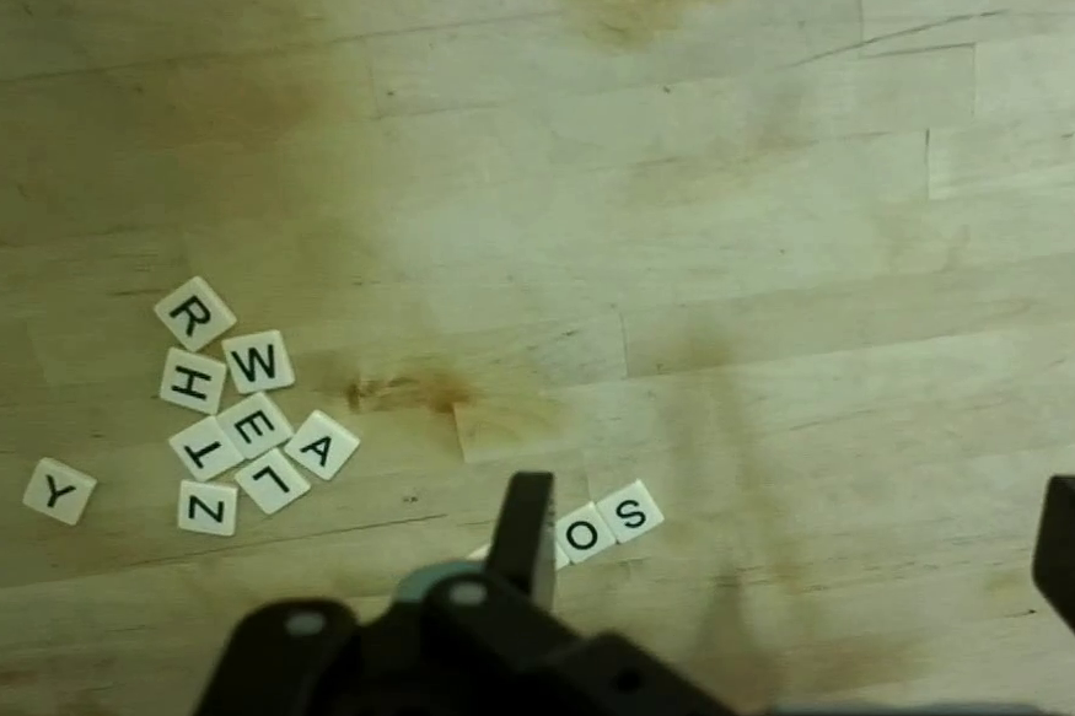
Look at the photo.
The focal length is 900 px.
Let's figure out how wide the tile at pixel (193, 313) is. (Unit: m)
approx. 0.019 meters

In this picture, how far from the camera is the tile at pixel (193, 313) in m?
approx. 0.289 meters

